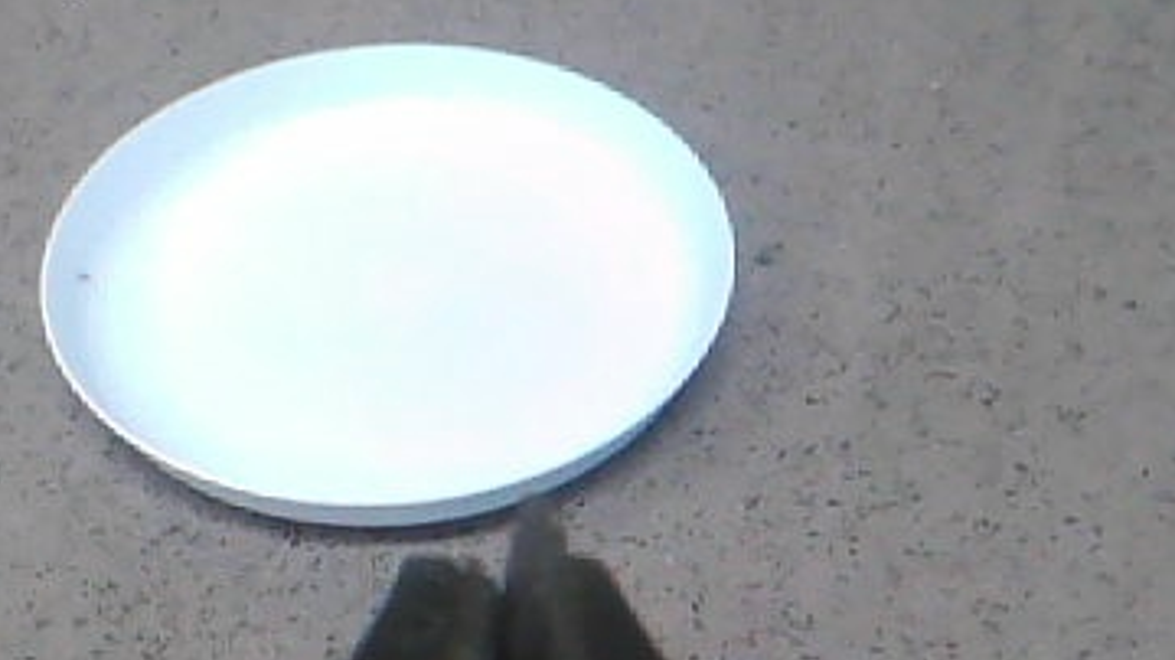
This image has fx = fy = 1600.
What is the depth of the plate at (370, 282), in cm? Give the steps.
True size: about 18.1 cm
Opposite edges: (40, 285), (729, 285)
Size in pixels = 729 - 40 = 689 px
Distance = focal length * true size / size in pixels = 1600 * 18.1 / 689 = 42.0 cm
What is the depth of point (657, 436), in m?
0.406
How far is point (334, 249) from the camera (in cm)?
45.8
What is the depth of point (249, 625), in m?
0.365
